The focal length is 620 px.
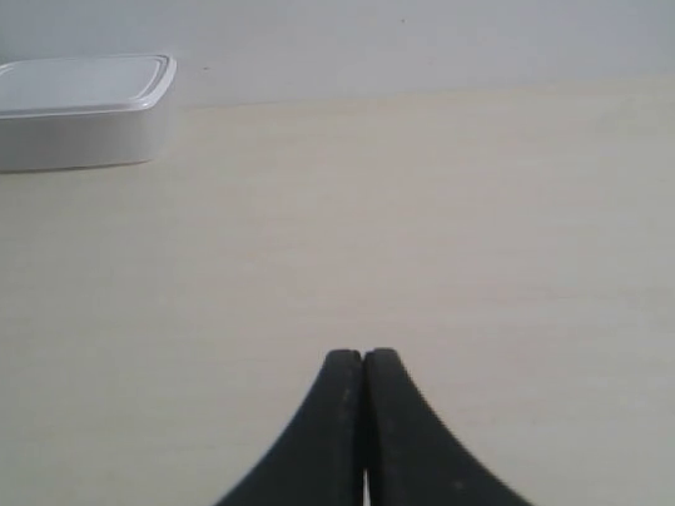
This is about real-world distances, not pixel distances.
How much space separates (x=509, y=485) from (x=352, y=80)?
1.670 ft

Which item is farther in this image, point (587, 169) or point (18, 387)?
point (587, 169)

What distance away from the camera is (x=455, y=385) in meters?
0.359

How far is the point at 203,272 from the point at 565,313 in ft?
0.828

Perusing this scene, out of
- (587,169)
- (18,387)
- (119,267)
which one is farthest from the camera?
(587,169)

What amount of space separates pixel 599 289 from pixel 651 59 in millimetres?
425

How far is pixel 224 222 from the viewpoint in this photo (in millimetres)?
508

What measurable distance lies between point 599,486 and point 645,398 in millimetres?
68

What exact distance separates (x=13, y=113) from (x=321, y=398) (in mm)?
558

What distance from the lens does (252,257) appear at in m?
0.466

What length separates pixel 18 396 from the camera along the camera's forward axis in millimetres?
369

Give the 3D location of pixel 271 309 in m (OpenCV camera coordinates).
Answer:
(-0.044, 0.038, 0.418)

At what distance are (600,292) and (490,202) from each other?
0.128 metres

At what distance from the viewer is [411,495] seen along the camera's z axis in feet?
0.234

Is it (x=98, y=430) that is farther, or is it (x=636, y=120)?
(x=636, y=120)

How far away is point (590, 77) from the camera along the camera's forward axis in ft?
2.345

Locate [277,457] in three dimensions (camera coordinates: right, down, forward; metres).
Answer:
(-0.008, 0.026, 0.081)

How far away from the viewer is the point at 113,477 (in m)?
0.324

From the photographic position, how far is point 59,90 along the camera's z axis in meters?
0.588

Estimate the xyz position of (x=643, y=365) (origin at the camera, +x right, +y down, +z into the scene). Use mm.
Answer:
(180, 66, 365)

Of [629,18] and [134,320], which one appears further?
[629,18]

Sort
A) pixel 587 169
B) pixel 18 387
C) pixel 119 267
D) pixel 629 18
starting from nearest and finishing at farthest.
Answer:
pixel 18 387 < pixel 119 267 < pixel 587 169 < pixel 629 18

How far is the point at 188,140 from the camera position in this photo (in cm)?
63.5
